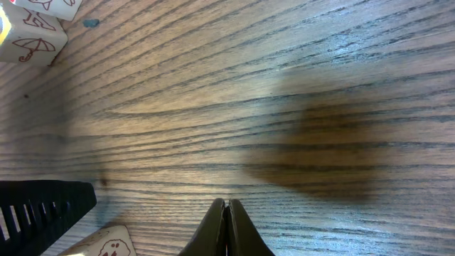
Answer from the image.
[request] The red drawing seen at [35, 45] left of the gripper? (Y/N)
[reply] Y
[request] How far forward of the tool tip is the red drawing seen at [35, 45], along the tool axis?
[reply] 7.4 centimeters
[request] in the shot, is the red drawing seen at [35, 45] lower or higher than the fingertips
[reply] higher
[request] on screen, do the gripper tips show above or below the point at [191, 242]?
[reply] above
